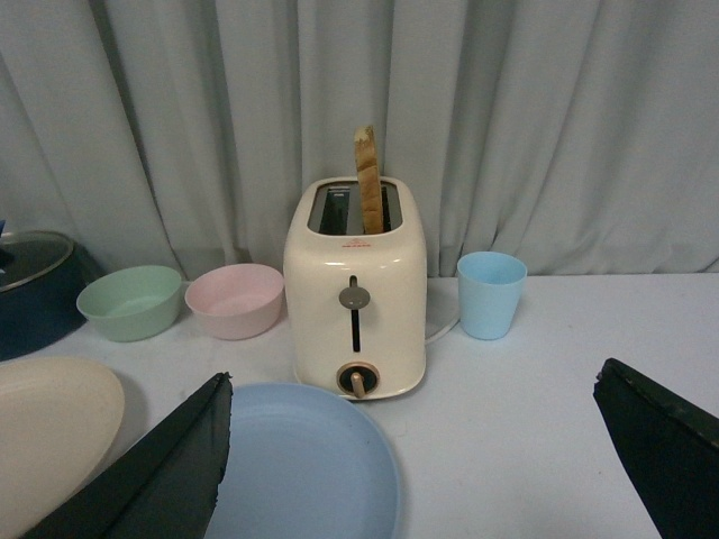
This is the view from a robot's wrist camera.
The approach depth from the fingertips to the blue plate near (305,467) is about 16.7 centimetres.
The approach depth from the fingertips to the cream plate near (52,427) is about 21.0 centimetres.
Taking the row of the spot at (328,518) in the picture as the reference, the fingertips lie above it.
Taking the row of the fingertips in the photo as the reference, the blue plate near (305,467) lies below it.
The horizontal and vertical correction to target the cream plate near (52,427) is 29.6 centimetres to the left and 26.1 centimetres down.
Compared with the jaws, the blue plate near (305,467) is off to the left.
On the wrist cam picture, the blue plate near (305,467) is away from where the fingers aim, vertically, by 25.8 centimetres down.
